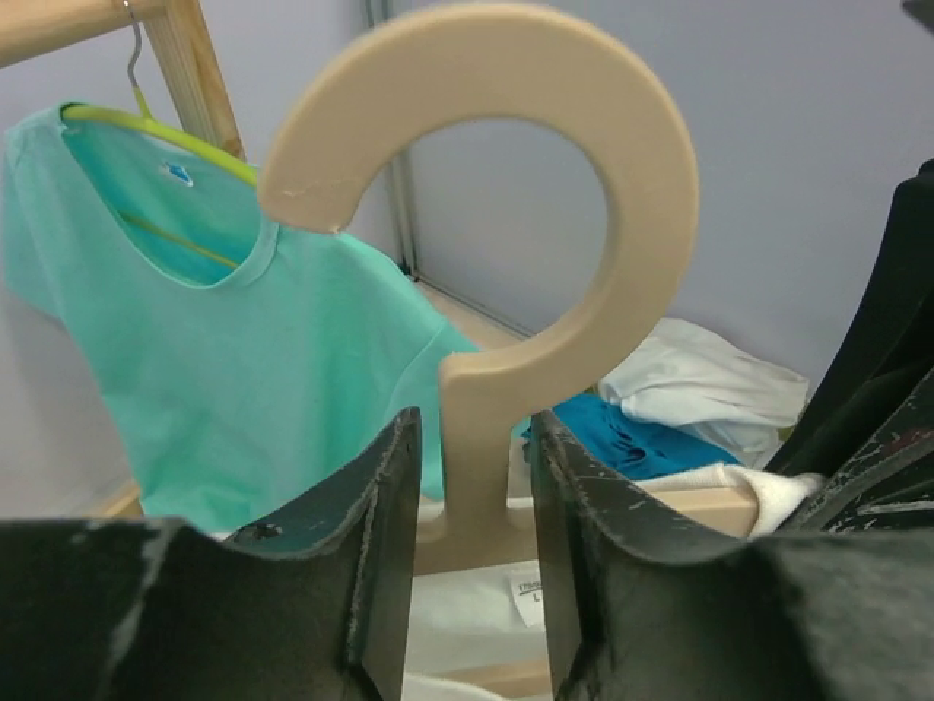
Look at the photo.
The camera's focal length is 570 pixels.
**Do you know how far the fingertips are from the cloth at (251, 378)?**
40 centimetres.

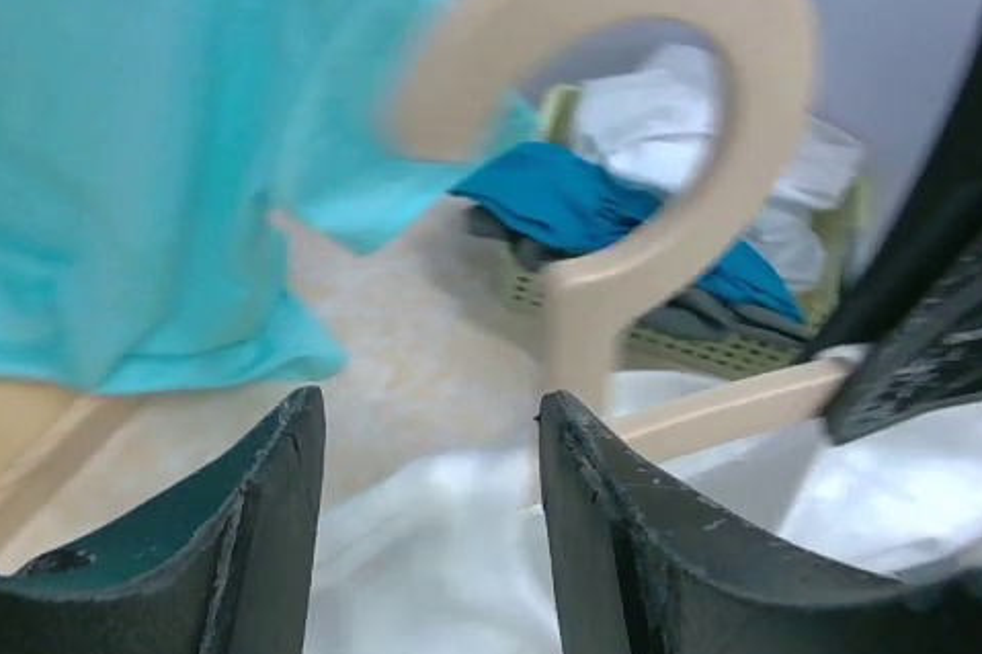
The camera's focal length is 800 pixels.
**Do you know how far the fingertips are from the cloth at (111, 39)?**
35 centimetres.

